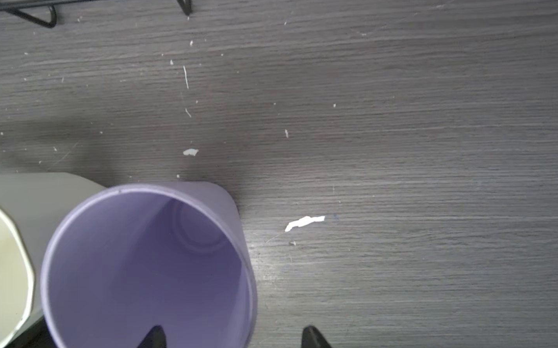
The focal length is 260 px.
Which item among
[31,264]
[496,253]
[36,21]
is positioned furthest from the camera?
[496,253]

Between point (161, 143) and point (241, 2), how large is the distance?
11.8 cm

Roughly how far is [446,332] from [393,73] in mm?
204

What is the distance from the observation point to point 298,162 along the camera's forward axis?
0.714ft

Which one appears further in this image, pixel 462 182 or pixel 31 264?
pixel 462 182

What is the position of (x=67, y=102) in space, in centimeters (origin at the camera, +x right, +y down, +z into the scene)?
(-17.3, -5.5, 19.3)

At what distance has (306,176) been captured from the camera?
0.219 metres

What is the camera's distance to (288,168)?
217 millimetres

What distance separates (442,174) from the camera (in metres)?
0.227

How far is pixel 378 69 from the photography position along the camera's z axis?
217 mm

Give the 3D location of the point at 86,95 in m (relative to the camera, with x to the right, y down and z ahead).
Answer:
(-0.156, -0.060, 0.194)

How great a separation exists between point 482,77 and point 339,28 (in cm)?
11.0

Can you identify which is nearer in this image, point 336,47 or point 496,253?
point 336,47

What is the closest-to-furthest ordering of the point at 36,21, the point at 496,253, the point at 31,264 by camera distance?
the point at 31,264, the point at 36,21, the point at 496,253

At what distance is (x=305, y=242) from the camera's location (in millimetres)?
223

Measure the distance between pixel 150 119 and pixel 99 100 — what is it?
44 millimetres

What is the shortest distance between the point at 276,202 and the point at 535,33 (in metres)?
0.215

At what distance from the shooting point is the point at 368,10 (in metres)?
0.213

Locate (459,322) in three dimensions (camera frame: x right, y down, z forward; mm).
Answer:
(148, 117, 239)

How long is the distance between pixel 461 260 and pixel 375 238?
7.0 cm

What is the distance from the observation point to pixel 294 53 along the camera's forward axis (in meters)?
0.210

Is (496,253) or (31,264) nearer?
(31,264)

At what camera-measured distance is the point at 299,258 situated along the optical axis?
22.4 cm
